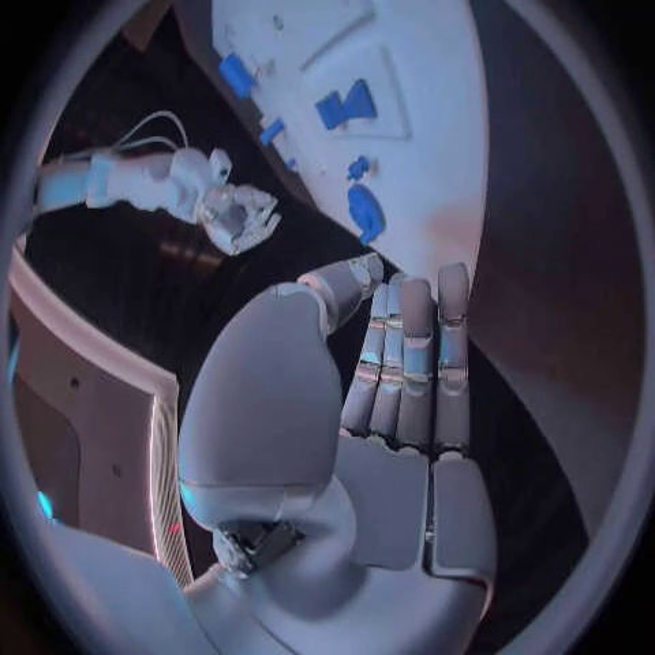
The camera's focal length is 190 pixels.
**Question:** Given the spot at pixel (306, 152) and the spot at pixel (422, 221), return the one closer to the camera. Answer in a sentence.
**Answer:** The spot at pixel (422, 221) sits closer.

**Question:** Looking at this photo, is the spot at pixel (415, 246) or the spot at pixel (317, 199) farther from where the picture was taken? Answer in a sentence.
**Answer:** The more distant is the spot at pixel (317, 199).

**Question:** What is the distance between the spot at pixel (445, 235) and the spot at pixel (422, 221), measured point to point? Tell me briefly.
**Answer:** About 1.0 inches apart.

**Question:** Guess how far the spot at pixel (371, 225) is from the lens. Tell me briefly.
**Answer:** Roughly 8.1 inches from the viewpoint.

